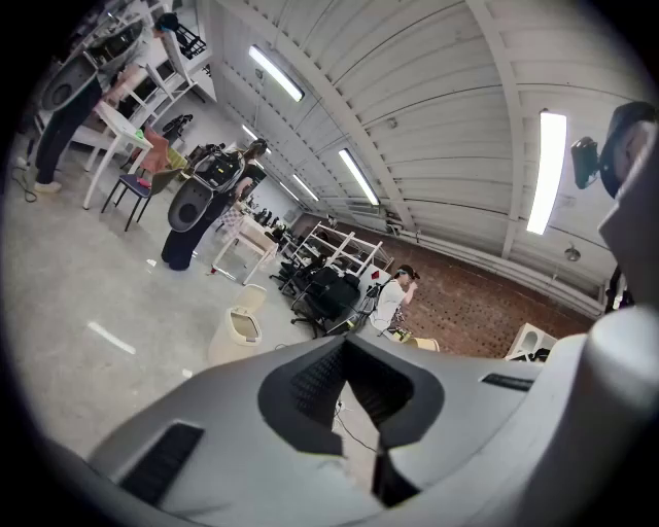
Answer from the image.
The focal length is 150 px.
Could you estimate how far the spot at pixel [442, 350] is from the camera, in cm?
180.5 cm.
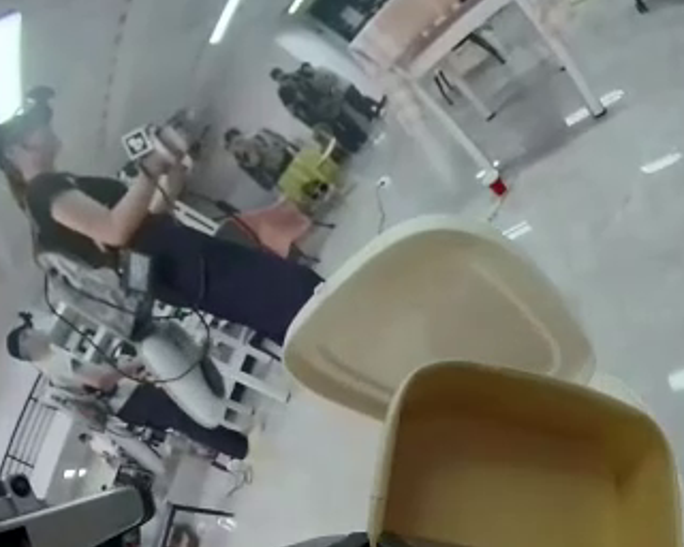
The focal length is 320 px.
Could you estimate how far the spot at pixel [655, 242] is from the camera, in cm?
57.1 cm.
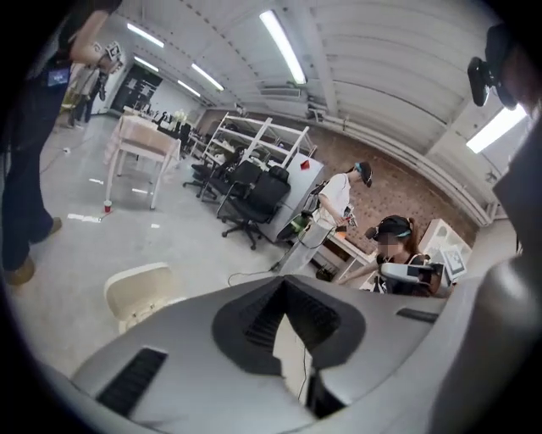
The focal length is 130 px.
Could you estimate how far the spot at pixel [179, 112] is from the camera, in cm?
103.2 cm.
